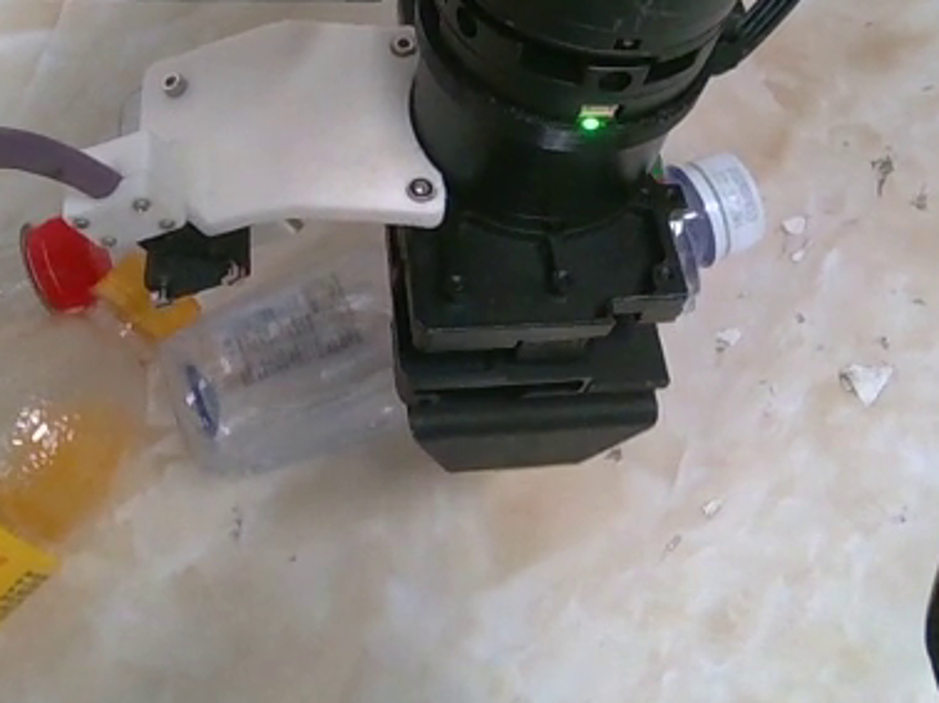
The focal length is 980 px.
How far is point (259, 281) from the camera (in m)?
0.338
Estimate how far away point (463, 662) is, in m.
0.273
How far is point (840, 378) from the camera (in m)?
0.302
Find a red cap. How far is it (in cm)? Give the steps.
Position in the image: (65, 264)
Opposite edges: (55, 220), (81, 306)
Size in the image = sqrt((81 - 55)^2 + (306 - 220)^2) = 90 px
Actual size ≈ 2.9 cm
Distance = focal length * actual size / size in the image = 980 * 2.9 / 90 = 31.6 cm
